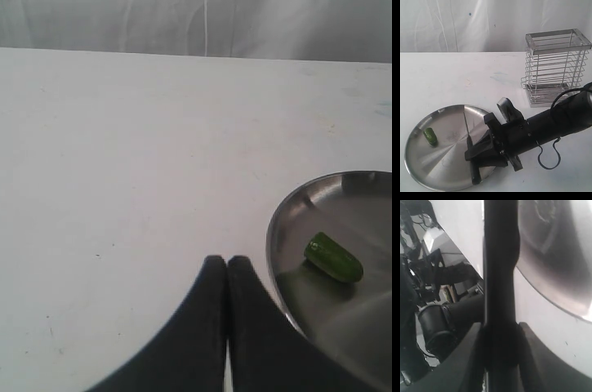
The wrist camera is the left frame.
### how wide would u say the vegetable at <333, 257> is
Maybe 2.4 centimeters.

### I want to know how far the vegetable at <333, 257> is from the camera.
31.3 centimeters, roughly.

